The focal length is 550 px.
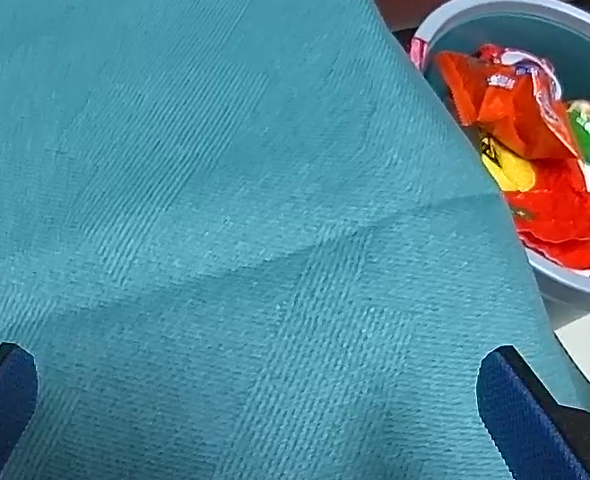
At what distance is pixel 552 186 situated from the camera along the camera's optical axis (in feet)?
0.967

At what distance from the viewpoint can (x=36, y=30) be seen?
21.1 centimetres

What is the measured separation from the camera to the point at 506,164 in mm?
300

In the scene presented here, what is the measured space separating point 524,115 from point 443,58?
5.9 centimetres

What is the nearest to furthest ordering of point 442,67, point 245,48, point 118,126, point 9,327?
point 9,327, point 118,126, point 245,48, point 442,67

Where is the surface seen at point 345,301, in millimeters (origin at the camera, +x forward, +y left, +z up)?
(172, -16, -19)

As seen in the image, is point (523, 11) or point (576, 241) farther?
point (523, 11)

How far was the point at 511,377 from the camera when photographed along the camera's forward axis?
10.2 centimetres

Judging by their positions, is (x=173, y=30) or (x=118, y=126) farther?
(x=173, y=30)

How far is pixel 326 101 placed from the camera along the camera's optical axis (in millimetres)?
204

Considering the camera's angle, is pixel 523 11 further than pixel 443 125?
Yes

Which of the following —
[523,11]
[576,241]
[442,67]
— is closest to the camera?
[576,241]

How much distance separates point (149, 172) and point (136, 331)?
57 mm

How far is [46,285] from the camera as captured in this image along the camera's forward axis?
164 millimetres

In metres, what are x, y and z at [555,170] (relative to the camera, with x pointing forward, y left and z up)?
(0.305, -0.158, 0.040)

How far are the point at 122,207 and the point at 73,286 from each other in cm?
3.2

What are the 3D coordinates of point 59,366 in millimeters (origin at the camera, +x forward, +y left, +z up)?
(153, 70, -39)

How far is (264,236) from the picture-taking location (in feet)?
0.586

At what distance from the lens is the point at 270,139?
0.195 m

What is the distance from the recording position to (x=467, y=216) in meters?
0.190

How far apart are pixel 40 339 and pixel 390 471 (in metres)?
0.113

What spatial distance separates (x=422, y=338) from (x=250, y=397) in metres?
0.056

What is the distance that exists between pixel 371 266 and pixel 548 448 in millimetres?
99
